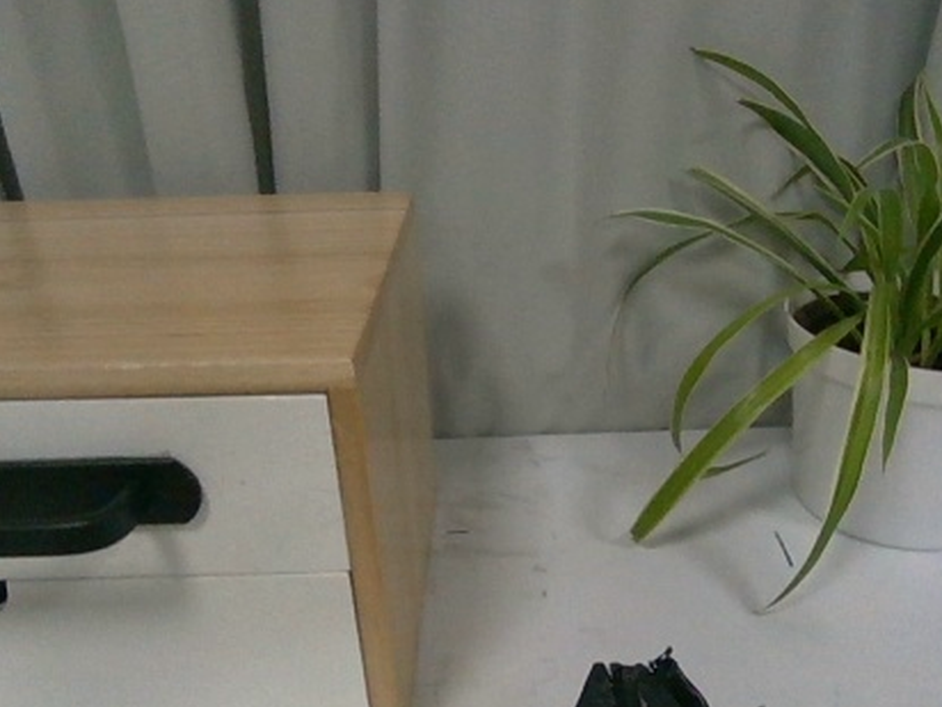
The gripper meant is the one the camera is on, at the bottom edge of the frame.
Laterally, the drawer at x=126, y=662 lies away from the gripper tips by 172 mm to the left.
For the fingertips to be even with the drawer at x=126, y=662, the arm must advance 219 mm.
